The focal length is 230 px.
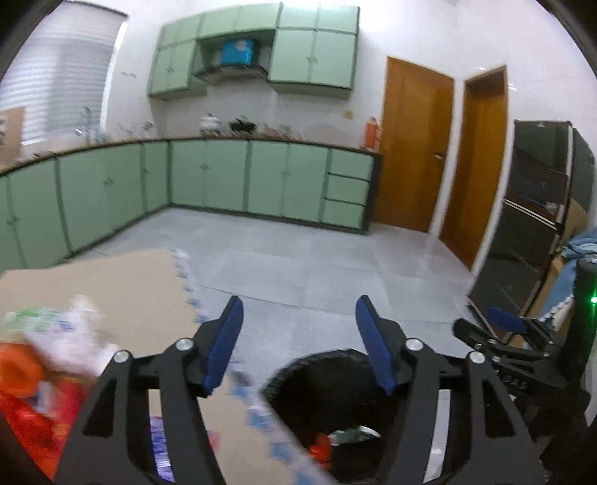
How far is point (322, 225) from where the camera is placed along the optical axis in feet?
7.054

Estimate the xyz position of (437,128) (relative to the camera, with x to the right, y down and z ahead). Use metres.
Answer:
(1.626, -1.382, 2.105)

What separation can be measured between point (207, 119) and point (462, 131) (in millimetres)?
2934

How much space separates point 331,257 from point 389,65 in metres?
2.298

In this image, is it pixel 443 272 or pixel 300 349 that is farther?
pixel 443 272

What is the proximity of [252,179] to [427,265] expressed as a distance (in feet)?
5.710

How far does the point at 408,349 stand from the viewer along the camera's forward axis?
76mm

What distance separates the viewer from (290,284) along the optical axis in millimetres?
1260

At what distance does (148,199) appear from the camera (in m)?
1.876

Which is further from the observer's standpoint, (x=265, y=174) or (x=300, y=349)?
(x=265, y=174)

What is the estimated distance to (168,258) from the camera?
0.372m

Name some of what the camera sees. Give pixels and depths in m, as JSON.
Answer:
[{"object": "table", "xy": [112, 284], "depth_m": 0.277}]

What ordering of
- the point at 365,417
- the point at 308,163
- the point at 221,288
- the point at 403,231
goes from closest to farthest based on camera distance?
the point at 365,417, the point at 221,288, the point at 308,163, the point at 403,231

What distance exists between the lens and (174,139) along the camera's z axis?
6.461ft

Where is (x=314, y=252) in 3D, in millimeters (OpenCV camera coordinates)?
(100, 53, 1681)

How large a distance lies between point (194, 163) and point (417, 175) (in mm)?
2468

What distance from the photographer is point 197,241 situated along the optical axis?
160.1 cm

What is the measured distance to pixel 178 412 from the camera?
0.046 m
